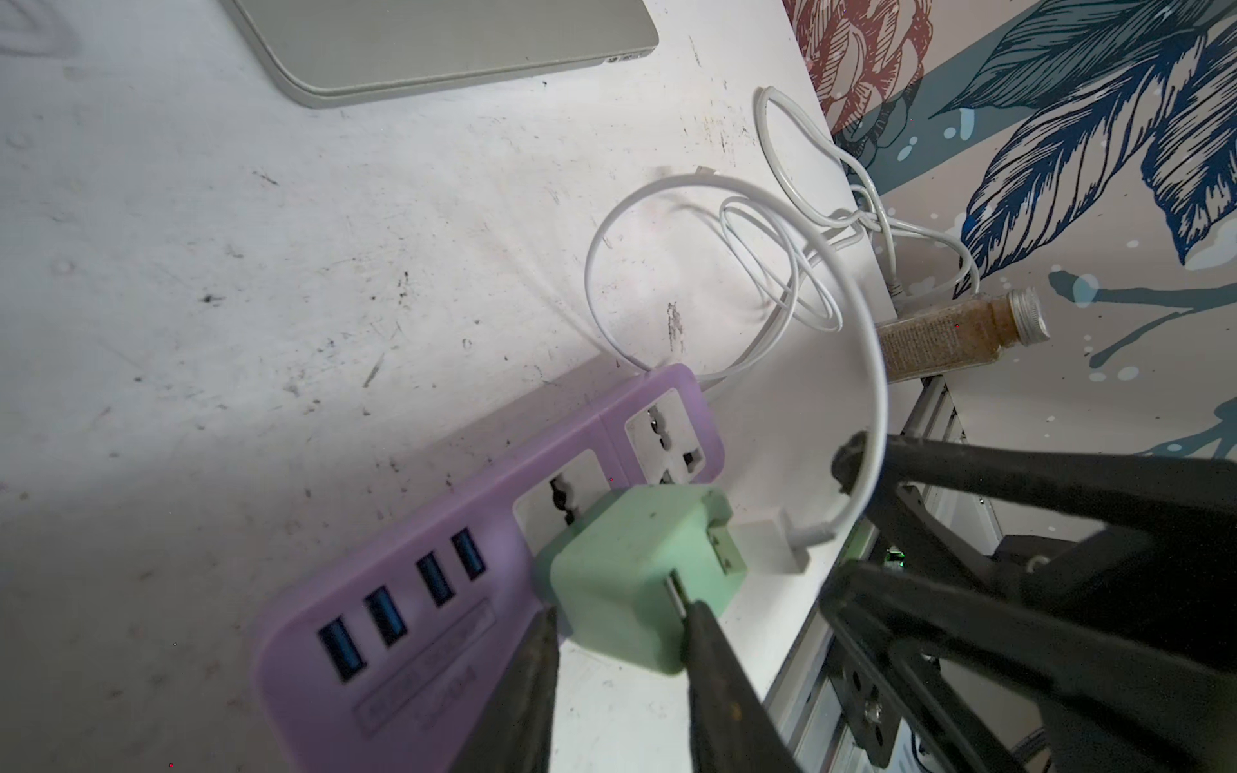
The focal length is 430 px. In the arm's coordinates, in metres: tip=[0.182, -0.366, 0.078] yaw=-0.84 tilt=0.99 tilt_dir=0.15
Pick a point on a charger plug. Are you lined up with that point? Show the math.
Charger plug: pixel (650, 533)
Going straight down, the gripper lands at: (615, 624)
Gap right in the image ≈ 0.010 m
Gap up in the image ≈ 0.018 m
Image right, in the arm's axes = (cos(yaw), sin(yaw)) = (cos(-0.84), sin(-0.84)) = (0.667, -0.745)
Image up, in the arm's axes = (-sin(yaw), cos(yaw)) = (0.745, 0.667)
Move = gap right · image right + gap up · image up = 0.010 · (0.667, -0.745) + 0.018 · (0.745, 0.667) = (0.020, 0.005) m
New position = tip + move = (0.182, -0.366) + (0.020, 0.005) = (0.202, -0.361) m
Distance to move = √(0.020² + 0.005²) = 0.021 m
Lined up (within 0.02 m)? 0.021 ≥ 0.02, so no
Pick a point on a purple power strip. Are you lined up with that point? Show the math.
Purple power strip: pixel (367, 704)
Going straight down, the gripper lands at: (615, 624)
Gap right in the image ≈ -0.040 m
Gap up in the image ≈ -0.016 m
Image right, in the arm's axes = (cos(yaw), sin(yaw)) = (cos(-0.84), sin(-0.84)) = (0.667, -0.745)
Image up, in the arm's axes = (-sin(yaw), cos(yaw)) = (0.745, 0.667)
Move = gap right · image right + gap up · image up = -0.040 · (0.667, -0.745) + (-0.016) · (0.745, 0.667) = (-0.039, 0.019) m
New position = tip + move = (0.182, -0.366) + (-0.039, 0.019) = (0.143, -0.347) m
Distance to move = √((-0.039)² + 0.019²) = 0.043 m
Lined up (within 0.02 m)? 0.043 ≥ 0.02, so no
